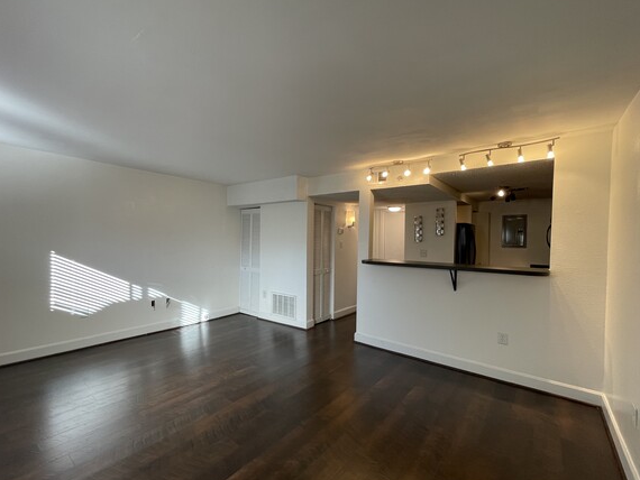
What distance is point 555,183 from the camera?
2998 mm

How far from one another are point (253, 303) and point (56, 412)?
348 cm

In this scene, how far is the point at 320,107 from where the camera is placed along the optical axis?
2278 millimetres

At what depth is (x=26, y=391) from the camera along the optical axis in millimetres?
2708

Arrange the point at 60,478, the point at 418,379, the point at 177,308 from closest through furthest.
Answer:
1. the point at 60,478
2. the point at 418,379
3. the point at 177,308

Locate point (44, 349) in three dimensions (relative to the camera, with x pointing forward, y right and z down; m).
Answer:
(3.50, -3.29, 1.31)

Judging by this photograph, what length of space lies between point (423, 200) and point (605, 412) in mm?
3330

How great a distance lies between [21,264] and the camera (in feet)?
11.0

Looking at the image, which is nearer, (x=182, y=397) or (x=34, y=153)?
(x=182, y=397)

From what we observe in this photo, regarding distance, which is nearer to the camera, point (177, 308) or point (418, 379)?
point (418, 379)

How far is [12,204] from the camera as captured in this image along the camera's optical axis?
3300 mm

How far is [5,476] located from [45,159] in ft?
10.8

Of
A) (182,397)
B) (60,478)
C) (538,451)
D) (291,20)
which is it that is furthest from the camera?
(182,397)

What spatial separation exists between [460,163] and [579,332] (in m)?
1.92

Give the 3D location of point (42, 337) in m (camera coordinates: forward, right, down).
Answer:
(3.50, -3.32, 1.16)

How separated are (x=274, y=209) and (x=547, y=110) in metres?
3.85

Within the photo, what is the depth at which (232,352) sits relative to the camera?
12.6 ft

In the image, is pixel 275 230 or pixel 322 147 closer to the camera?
pixel 322 147

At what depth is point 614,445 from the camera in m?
2.24

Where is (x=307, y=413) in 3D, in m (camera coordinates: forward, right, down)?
(2.52, -0.12, 1.44)

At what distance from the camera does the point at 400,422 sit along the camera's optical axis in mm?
2450

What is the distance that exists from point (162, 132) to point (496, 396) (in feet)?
13.0

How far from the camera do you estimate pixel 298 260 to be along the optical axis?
502 centimetres
